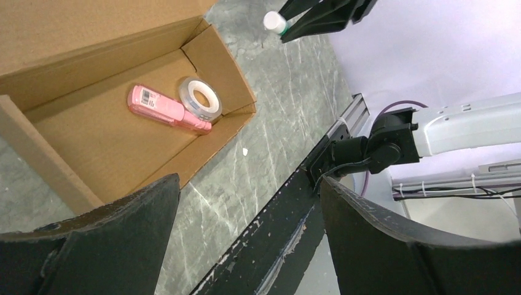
Suppose someone pokes the pink translucent tube so it slides left in the picture; does it go away from the centre or toward the centre of the frame?
Answer: away from the centre
If this photo were rotated a quarter turn clockwise, which part would the pink translucent tube end up in, bottom or top?
Answer: top
